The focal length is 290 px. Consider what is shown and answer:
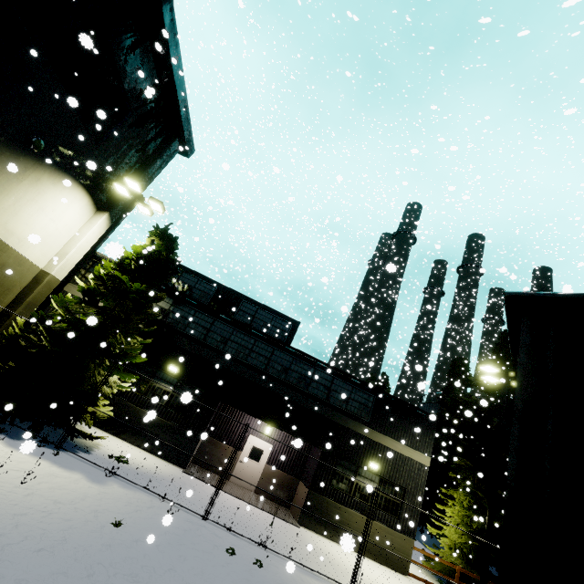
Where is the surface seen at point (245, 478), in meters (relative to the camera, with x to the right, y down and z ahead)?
(-2.55, 10.34, 16.19)

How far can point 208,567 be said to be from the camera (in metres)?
7.04

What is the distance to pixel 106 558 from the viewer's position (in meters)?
5.66

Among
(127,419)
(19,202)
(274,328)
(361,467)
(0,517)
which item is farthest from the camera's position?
(274,328)

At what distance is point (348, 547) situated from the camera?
115 inches

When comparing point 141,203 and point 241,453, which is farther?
point 241,453

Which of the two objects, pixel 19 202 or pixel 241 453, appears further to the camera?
pixel 241 453

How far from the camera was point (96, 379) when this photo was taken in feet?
37.4

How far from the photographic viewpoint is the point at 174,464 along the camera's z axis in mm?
14117

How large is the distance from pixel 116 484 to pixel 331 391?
36.2ft

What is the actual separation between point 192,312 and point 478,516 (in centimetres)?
2038

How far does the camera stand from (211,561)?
7328 mm

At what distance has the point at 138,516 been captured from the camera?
778cm

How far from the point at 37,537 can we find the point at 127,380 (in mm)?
7919

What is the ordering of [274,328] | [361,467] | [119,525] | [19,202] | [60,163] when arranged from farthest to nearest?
[274,328]
[361,467]
[60,163]
[19,202]
[119,525]

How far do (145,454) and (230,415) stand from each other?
4804 mm

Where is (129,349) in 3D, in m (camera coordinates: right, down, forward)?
(-6.75, 2.37, 12.11)

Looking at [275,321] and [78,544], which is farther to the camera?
[275,321]

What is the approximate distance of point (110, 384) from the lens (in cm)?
1197

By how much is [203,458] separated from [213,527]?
24.3ft

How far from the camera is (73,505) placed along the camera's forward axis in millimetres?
6910

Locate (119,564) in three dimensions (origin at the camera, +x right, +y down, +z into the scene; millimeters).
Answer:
(-3366, 5302, 5684)

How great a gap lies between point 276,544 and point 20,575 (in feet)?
27.8
